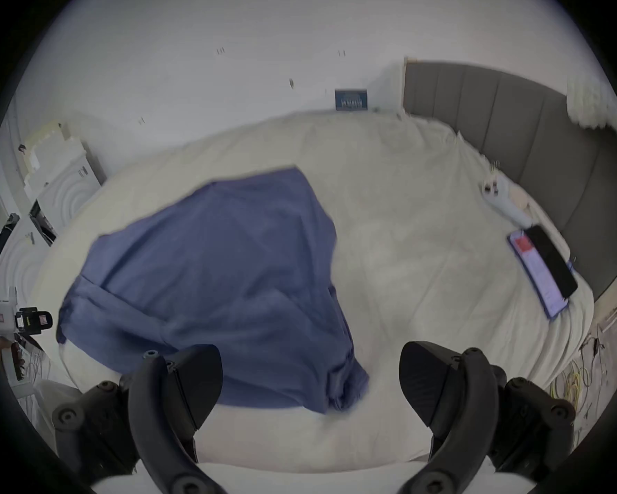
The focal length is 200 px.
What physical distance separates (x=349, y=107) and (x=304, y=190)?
0.93 metres

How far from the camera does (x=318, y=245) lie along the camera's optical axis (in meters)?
0.26

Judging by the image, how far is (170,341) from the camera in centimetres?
18.6

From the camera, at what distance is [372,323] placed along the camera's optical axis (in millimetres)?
189

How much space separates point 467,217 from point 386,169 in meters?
0.18

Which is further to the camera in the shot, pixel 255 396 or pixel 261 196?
pixel 261 196

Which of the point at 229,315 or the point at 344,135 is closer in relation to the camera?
the point at 229,315

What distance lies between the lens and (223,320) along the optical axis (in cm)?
20.8

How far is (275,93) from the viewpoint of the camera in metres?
0.84

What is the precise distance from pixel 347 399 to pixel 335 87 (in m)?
1.21

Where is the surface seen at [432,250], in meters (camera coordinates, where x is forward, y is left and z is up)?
(0.235, -0.169, -0.003)

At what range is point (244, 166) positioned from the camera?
0.45 meters

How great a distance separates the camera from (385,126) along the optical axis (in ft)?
1.84

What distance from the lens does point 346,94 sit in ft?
2.81

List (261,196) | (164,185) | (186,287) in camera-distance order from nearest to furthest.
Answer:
(186,287), (261,196), (164,185)

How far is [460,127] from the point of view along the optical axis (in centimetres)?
43.0

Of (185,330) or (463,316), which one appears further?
(185,330)

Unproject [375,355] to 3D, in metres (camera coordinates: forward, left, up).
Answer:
(0.168, -0.065, -0.107)

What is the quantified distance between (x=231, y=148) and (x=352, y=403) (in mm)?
710

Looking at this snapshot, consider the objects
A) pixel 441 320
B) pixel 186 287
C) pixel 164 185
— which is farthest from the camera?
pixel 164 185

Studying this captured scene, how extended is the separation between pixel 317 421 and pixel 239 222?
0.952 ft

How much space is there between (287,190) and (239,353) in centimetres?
25.4

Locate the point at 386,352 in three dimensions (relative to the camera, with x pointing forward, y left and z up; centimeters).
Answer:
(16.8, -7.7, -10.5)
